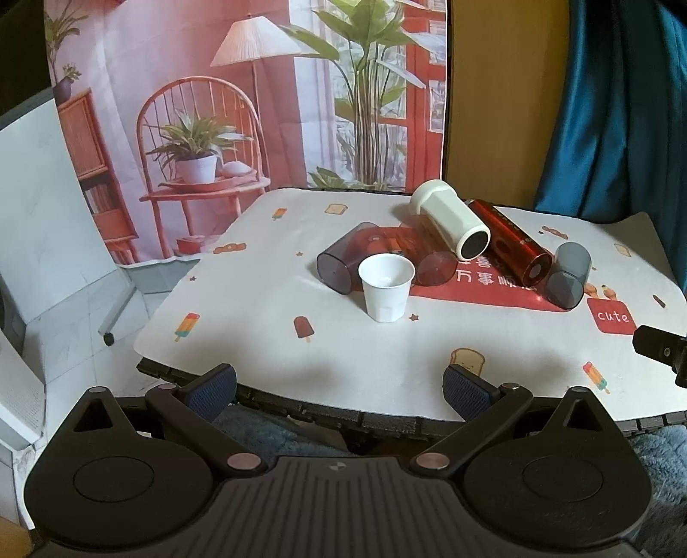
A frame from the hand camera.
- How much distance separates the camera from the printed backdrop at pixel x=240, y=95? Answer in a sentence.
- That's 71.2 centimetres.
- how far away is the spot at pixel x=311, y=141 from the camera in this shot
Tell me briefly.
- Somewhere near 81.3 centimetres.
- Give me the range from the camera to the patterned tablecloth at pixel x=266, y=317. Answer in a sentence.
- It's 41.9 centimetres away.
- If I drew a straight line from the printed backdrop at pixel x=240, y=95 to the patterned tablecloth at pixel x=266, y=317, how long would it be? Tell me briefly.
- approx 65.2 centimetres
